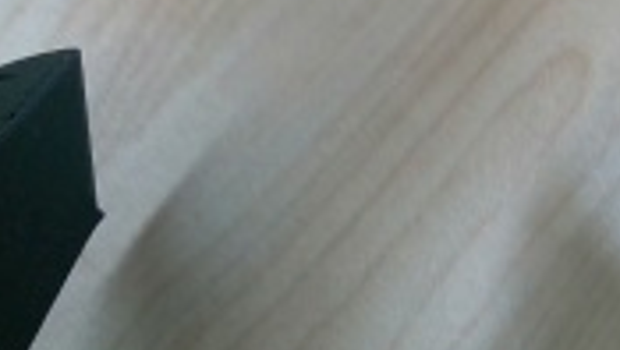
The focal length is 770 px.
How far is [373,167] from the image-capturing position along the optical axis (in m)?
0.118

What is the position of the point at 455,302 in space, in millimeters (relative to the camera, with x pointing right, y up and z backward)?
(21, -18, -112)

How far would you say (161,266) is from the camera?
0.374 feet

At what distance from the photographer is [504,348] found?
0.110 m

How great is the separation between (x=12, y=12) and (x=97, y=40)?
0.052 ft

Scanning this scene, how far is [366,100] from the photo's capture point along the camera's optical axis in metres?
0.122

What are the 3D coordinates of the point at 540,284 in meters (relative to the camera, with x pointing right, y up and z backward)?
(0.033, -0.016, -0.113)

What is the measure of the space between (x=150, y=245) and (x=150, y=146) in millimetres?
15

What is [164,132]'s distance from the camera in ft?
0.394

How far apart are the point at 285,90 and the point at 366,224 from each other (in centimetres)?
2.5

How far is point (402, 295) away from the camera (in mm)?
113

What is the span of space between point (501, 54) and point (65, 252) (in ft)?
0.242

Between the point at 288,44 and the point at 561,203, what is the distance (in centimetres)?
4.9

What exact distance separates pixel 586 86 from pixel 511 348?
0.142ft

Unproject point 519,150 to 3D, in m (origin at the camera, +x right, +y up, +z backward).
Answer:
(0.032, 0.004, -0.119)

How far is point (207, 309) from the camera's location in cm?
11.2

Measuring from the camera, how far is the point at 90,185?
0.348 feet

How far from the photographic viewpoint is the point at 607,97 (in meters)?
0.121
